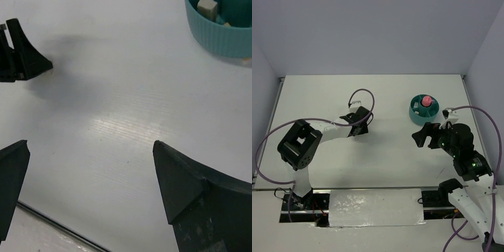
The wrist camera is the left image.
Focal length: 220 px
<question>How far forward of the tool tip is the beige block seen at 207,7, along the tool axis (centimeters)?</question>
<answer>18.2 cm</answer>
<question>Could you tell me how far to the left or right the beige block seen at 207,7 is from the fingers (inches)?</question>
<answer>right by 5.2 in</answer>
